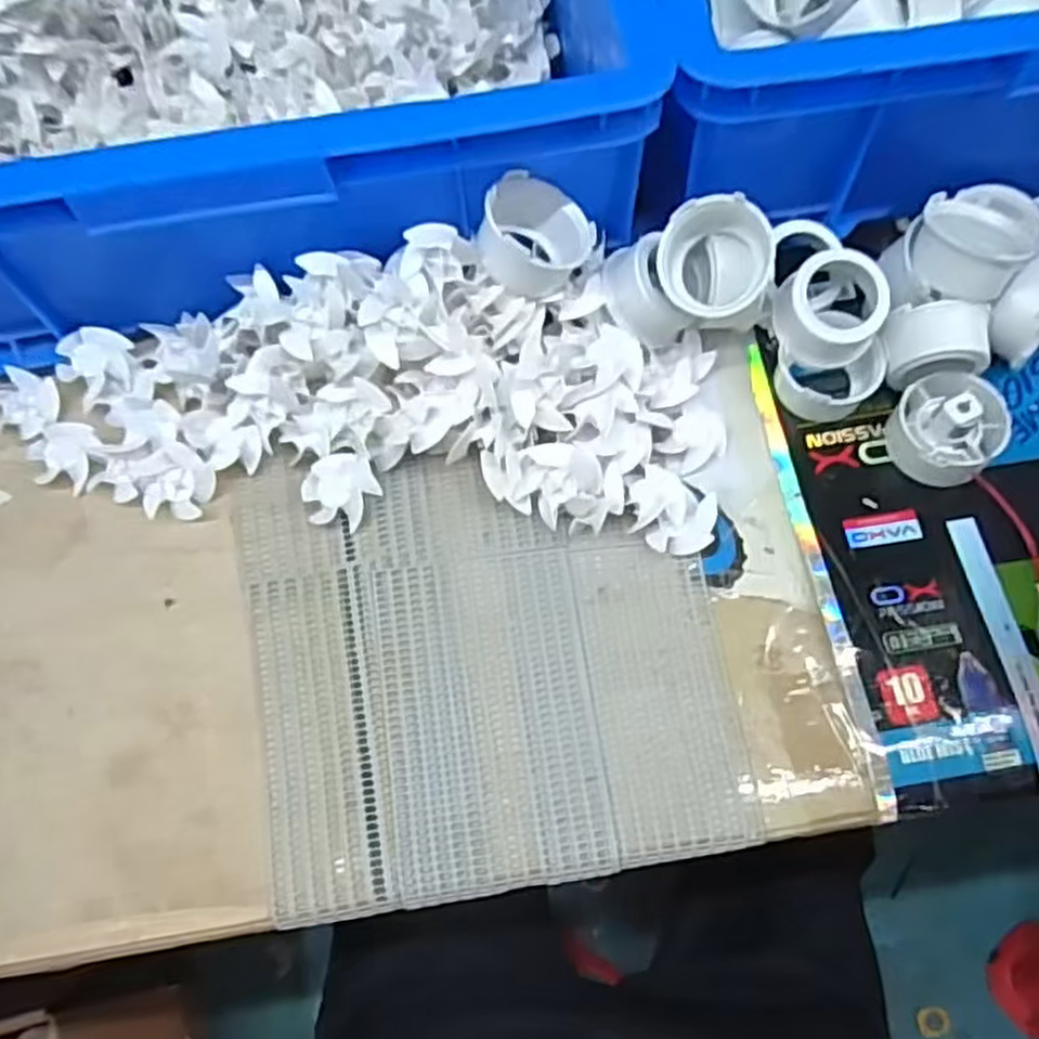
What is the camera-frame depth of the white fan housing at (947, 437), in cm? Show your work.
Edge pixels: (884, 430), (1012, 430)
True size across the line of sight ≈ 6.5 cm
Size in pixels = 1012 - 884 = 128 px
Focal length ≈ 830 px
Distance = focal length * true size / size in pixels = 830 * 6.5 / 128 = 42.1 cm
